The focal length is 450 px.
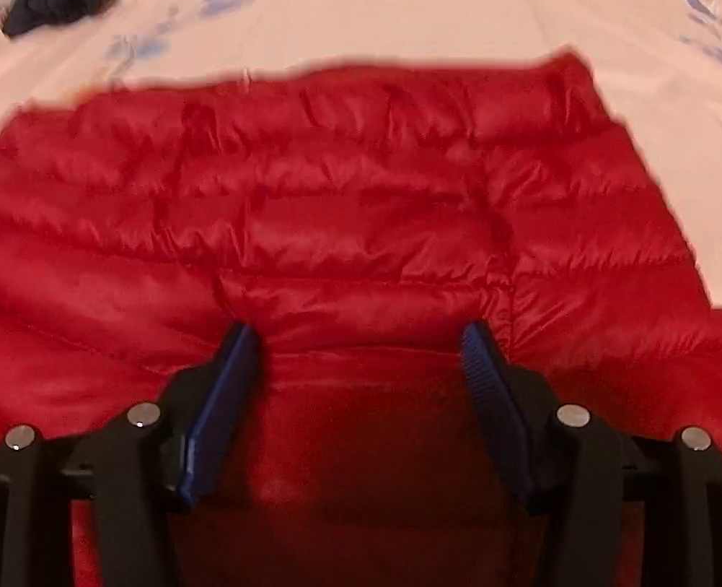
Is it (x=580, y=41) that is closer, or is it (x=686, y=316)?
(x=686, y=316)

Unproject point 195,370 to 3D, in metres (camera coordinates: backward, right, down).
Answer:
(-0.091, -0.036, 0.018)

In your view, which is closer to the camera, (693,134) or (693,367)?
(693,367)

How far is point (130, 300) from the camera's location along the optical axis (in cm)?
11.2

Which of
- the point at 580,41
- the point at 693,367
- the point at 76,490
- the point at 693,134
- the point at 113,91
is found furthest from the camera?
the point at 580,41

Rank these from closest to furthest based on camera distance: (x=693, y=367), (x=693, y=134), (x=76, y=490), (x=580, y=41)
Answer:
1. (x=76, y=490)
2. (x=693, y=367)
3. (x=693, y=134)
4. (x=580, y=41)

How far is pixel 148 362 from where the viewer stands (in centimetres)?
11.0

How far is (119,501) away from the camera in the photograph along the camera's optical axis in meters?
0.055

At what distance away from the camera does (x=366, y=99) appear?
0.501 feet

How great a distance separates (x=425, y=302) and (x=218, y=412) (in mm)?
60

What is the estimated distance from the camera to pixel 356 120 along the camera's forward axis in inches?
5.86

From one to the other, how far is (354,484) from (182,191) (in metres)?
0.105

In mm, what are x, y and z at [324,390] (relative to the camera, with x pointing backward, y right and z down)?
(-108, -9, 24)

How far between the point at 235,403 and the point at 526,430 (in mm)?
60

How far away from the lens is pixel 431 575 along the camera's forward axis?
0.266ft

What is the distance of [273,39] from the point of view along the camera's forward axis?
32.0cm

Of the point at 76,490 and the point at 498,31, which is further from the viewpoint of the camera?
the point at 498,31

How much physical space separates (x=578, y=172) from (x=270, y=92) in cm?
12.3

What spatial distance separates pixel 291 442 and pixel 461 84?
0.481 feet

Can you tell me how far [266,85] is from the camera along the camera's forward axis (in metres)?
0.167

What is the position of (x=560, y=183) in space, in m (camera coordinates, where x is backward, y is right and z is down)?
(-0.139, 0.069, -0.036)

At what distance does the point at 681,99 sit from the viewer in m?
0.227

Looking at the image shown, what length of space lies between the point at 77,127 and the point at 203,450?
15.8 centimetres
